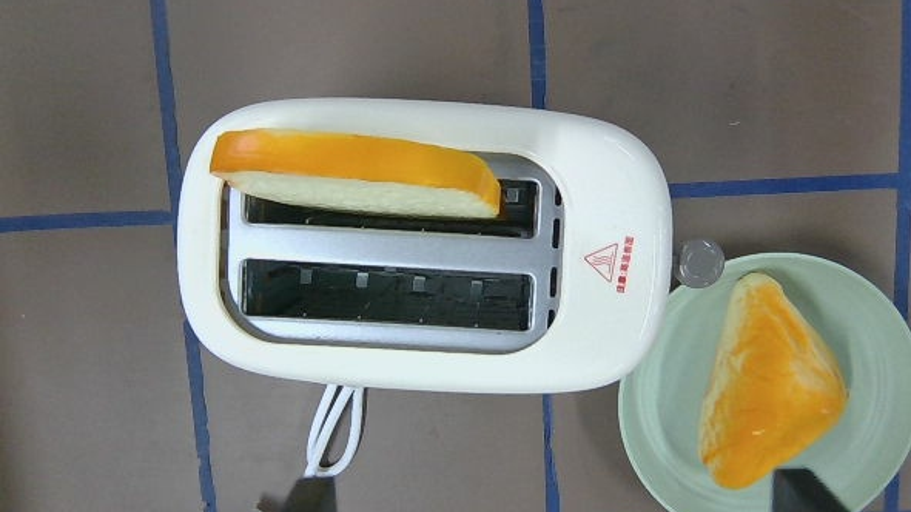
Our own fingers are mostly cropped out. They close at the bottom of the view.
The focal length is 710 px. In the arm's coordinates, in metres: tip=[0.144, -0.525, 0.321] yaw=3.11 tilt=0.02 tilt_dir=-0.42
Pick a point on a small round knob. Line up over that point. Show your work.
Small round knob: at (702, 262)
Going straight down, the gripper lands at: (532, 327)
Offset right in the picture: about 0.080 m
Offset up in the picture: about 0.027 m
Picture right, in the arm's axes = (cos(yaw), sin(yaw)) = (cos(3.11), sin(3.11)) = (-1.000, 0.032)
Picture up, in the arm's axes = (-sin(yaw), cos(yaw)) = (-0.032, -1.000)
Move = offset right * picture right + offset up * picture up = 0.080 * (-1.000, 0.032) + 0.027 * (-0.032, -1.000) = (-0.081, -0.024) m
Goal = tip + move = (0.144, -0.525) + (-0.081, -0.024) = (0.063, -0.549) m
Distance to move = sqrt((-0.081)^2 + (-0.024)^2) = 0.084 m
Lined up before moving (within 0.02 m)? 0.084 >= 0.02, so no
